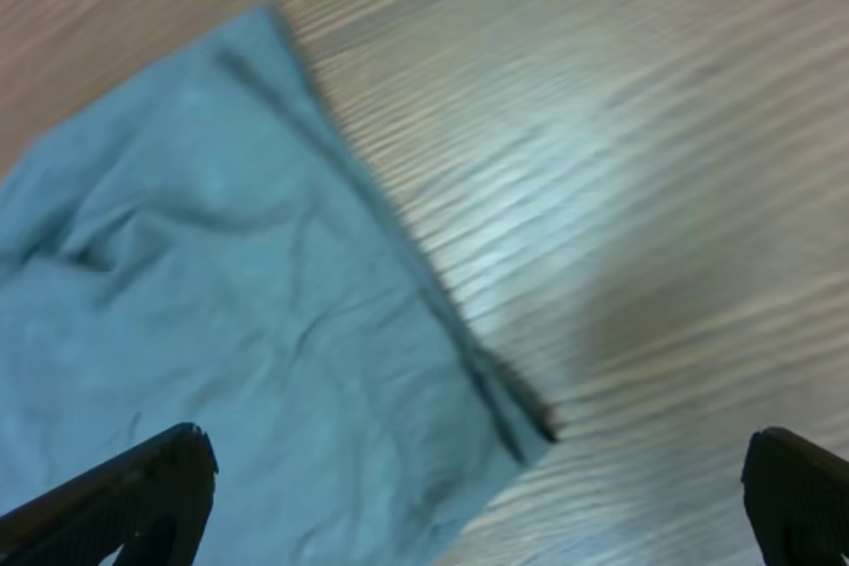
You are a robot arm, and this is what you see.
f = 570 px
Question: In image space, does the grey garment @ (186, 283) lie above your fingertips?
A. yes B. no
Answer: A

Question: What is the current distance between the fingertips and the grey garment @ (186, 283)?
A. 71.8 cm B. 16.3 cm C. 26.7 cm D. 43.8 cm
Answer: C

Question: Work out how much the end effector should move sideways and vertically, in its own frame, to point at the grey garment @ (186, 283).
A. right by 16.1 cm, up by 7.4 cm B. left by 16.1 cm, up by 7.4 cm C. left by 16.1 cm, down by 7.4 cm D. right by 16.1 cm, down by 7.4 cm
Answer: C

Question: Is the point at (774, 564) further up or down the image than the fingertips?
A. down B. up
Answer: A

